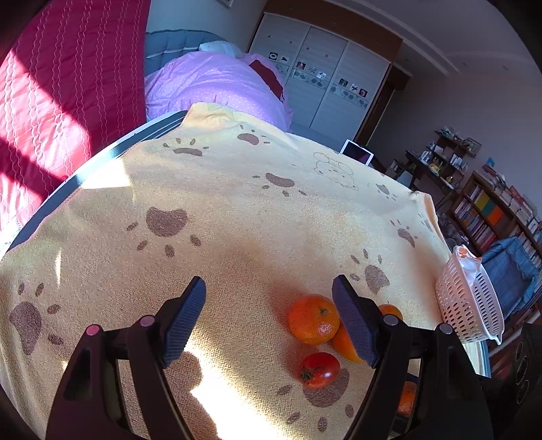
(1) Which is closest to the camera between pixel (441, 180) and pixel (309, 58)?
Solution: pixel (441, 180)
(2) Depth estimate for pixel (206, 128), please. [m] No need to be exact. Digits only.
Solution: 0.4
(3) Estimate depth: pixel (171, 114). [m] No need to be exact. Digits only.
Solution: 0.4
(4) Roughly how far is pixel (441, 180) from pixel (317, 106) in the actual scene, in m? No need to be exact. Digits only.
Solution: 2.4
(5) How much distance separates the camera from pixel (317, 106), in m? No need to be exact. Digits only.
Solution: 3.2
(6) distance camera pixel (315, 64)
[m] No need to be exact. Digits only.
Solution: 2.7
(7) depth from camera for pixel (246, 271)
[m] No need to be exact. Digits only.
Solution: 0.2
